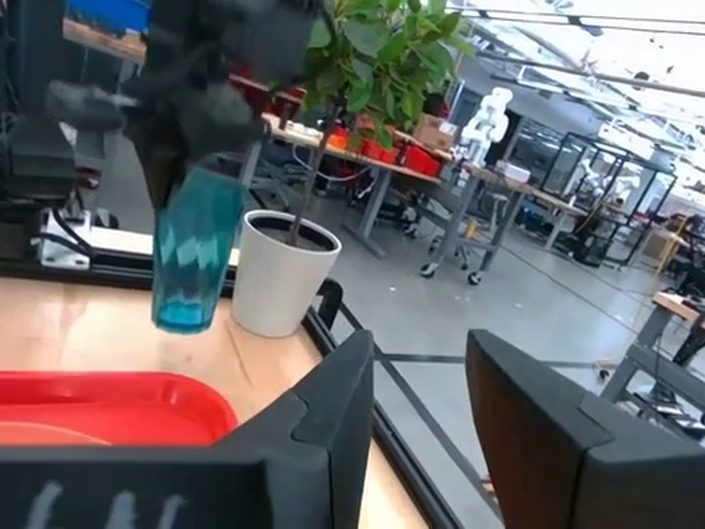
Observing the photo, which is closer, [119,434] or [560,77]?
[119,434]

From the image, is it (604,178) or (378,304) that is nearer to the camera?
(378,304)

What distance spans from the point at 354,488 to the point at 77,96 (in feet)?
1.217

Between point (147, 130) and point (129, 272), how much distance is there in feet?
0.961

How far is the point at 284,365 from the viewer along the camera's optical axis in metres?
0.582

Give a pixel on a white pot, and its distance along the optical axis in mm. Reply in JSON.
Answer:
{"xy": [279, 272], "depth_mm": 582}

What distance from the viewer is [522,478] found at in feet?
0.243

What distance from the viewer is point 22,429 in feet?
1.129

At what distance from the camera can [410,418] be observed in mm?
1999

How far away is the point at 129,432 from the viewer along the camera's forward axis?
1.350ft

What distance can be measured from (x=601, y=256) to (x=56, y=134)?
5.636m

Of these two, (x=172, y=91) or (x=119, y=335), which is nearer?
(x=172, y=91)

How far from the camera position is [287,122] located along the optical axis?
3.448 m

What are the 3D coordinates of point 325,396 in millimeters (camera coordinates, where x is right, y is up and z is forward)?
(-4, -20, 72)

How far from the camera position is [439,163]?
12.665 ft

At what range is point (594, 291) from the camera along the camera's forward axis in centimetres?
473.7

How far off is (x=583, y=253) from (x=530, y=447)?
590.1cm

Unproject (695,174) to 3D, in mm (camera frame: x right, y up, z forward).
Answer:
(3505, 923, 4654)
